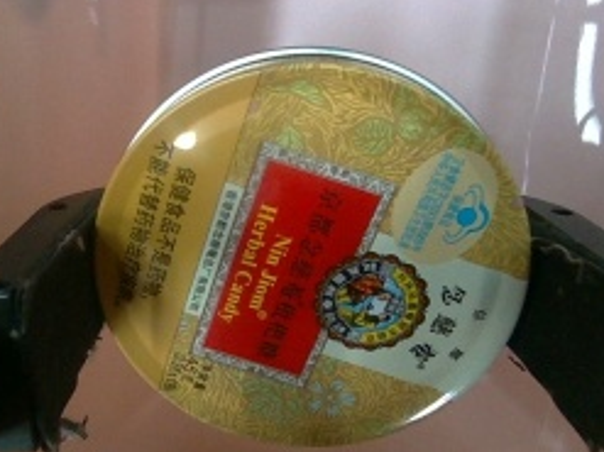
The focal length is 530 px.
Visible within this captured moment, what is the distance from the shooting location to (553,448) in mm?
192

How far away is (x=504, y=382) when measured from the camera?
18.4 cm

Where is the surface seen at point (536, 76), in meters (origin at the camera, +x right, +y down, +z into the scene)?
(0.064, -0.041, 0.151)

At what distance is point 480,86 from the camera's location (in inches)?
5.98

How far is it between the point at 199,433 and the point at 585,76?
0.173 meters

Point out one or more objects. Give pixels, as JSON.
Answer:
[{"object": "round gold candy tin", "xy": [311, 245]}]

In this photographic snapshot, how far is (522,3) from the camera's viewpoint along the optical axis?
0.144 metres

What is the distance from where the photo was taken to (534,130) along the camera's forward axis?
0.156 meters

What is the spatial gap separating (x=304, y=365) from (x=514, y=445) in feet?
0.449

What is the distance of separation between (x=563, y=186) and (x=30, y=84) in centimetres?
16.3

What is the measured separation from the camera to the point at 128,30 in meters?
0.150

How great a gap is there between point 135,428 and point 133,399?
1.4 centimetres

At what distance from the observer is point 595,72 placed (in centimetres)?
14.9

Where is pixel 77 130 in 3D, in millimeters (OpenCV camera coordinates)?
(-72, -30, 161)

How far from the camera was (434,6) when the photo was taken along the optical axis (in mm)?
145
